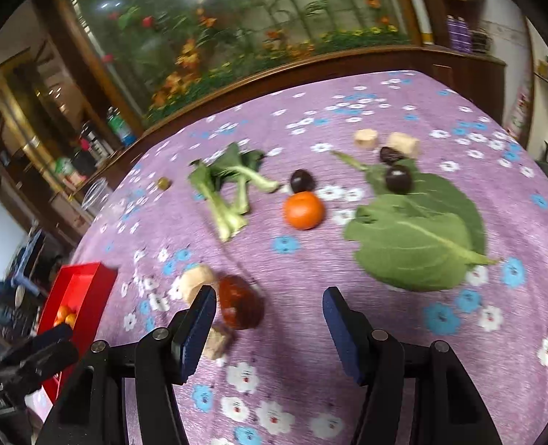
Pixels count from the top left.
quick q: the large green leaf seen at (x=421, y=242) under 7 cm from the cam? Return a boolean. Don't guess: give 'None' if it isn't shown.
false
